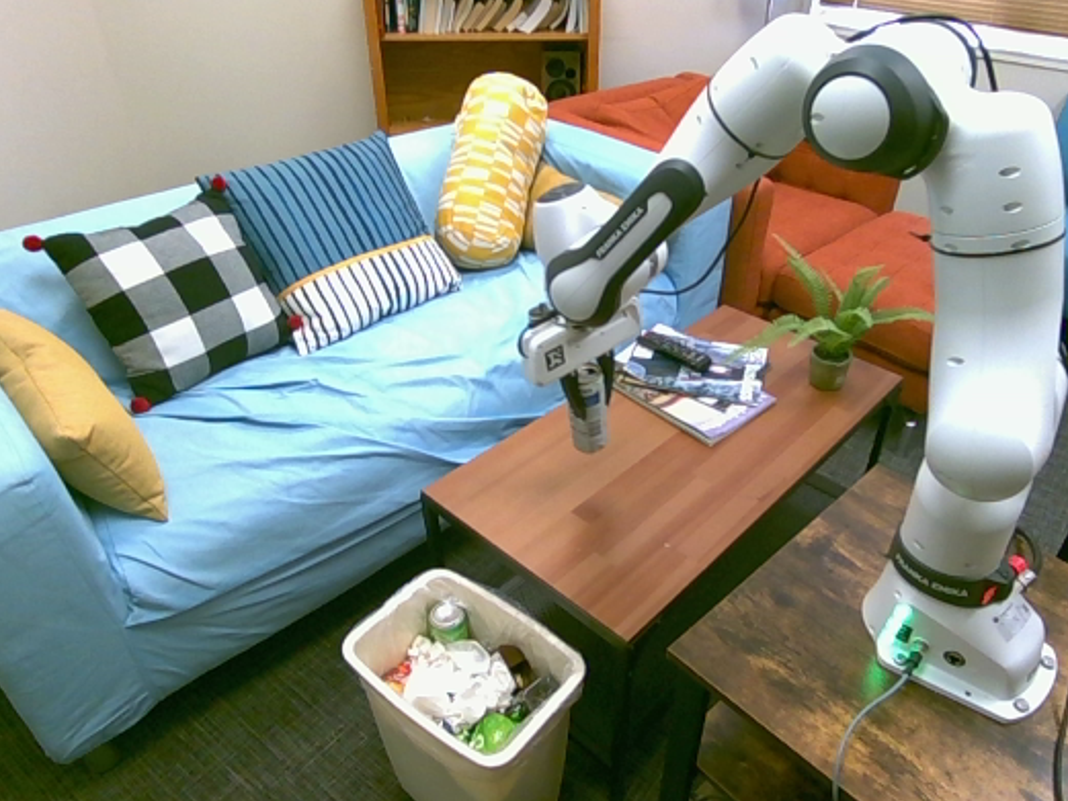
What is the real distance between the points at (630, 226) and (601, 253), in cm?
5.1
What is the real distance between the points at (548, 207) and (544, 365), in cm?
21.8
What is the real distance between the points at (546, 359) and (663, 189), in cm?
34.5
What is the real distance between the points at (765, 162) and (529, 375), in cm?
45.6
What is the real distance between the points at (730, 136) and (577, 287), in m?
0.25
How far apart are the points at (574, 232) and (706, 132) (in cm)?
25.7
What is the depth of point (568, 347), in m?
1.15
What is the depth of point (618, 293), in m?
0.96
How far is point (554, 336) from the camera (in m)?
1.13
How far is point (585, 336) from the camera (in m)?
1.17
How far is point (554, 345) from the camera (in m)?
1.13
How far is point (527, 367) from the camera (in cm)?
114.8
